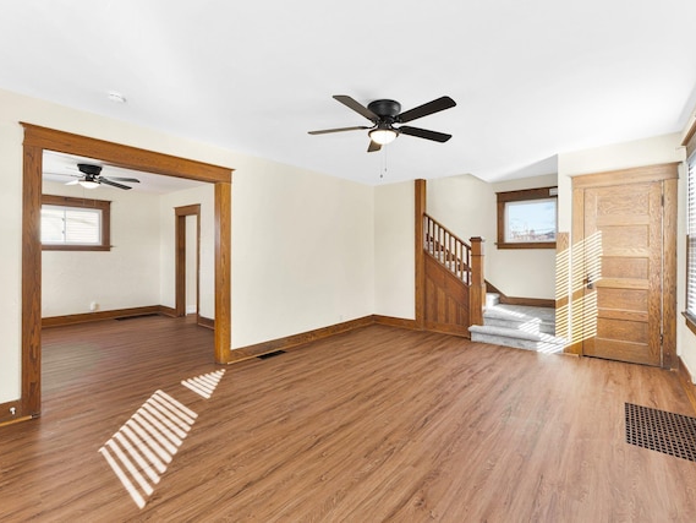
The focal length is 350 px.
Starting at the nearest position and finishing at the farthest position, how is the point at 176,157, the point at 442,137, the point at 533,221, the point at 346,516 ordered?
the point at 346,516, the point at 442,137, the point at 176,157, the point at 533,221

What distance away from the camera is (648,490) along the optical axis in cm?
196

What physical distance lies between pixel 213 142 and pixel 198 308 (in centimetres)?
355

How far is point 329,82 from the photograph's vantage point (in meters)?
2.72

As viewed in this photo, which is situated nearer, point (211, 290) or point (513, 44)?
point (513, 44)

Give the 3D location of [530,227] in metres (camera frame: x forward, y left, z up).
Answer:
(6.30, -3.30, 0.62)

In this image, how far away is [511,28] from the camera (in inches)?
81.5

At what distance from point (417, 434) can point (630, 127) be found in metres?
3.81

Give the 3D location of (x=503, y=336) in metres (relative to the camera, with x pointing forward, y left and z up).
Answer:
(5.02, -2.24, -1.07)

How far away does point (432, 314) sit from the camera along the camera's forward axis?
6023mm

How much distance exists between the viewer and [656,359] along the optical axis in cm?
398

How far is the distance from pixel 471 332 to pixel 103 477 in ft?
15.2

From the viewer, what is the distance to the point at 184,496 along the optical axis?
1.97 metres

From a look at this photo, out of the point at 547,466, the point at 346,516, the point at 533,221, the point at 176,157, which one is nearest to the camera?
the point at 346,516

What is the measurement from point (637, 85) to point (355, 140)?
258cm

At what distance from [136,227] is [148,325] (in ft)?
7.44

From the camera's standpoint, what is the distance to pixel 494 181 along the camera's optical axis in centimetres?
658

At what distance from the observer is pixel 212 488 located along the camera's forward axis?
80.5 inches

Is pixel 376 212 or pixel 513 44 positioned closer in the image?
pixel 513 44

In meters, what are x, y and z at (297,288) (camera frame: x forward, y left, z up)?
(5.33, 0.75, -0.41)

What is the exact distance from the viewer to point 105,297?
23.6 feet

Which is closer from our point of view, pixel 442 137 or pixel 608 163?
pixel 442 137

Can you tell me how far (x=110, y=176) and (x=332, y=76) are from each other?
5.13 metres
